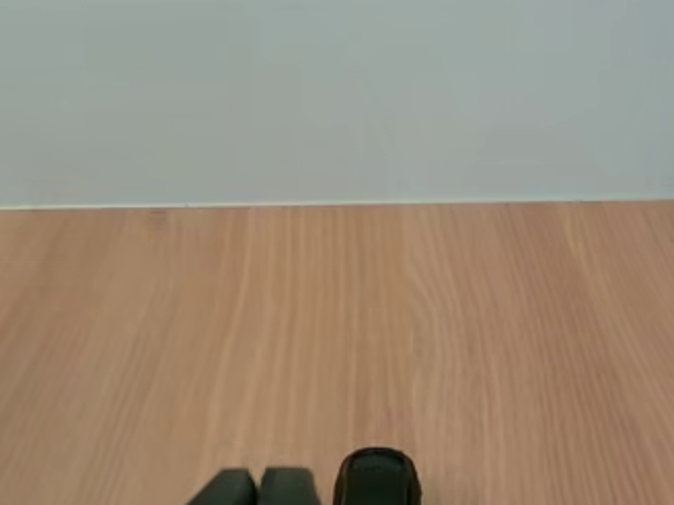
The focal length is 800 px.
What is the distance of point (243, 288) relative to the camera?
370 mm

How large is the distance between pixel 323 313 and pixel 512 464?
0.369 feet

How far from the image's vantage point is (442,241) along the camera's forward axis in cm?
39.7

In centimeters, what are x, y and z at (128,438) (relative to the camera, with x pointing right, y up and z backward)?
(-7.7, -6.9, -29.5)

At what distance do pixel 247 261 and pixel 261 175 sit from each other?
0.188ft

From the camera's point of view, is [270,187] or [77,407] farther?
[270,187]

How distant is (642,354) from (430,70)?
16.6 cm

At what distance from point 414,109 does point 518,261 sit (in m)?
0.09

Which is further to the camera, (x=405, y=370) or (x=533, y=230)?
(x=533, y=230)

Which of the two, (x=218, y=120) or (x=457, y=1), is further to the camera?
(x=218, y=120)

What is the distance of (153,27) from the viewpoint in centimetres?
38.2

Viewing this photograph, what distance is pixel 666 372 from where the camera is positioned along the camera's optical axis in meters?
0.31

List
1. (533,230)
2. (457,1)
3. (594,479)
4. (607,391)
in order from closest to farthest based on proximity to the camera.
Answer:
(594,479) < (607,391) < (457,1) < (533,230)

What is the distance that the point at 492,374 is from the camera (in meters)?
0.32

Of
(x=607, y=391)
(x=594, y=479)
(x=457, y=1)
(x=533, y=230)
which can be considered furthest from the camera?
(x=533, y=230)

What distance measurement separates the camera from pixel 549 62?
0.39 meters

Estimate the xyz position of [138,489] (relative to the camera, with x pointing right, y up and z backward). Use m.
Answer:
(-0.069, -0.083, -0.275)

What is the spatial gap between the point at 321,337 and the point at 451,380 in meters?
0.06

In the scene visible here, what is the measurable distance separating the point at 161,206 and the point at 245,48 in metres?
0.10

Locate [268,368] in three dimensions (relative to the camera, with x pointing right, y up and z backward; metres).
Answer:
(-0.028, -0.048, -0.325)

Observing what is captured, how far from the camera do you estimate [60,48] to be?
388mm

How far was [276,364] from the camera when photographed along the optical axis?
0.33 m

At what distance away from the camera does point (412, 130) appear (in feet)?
1.33
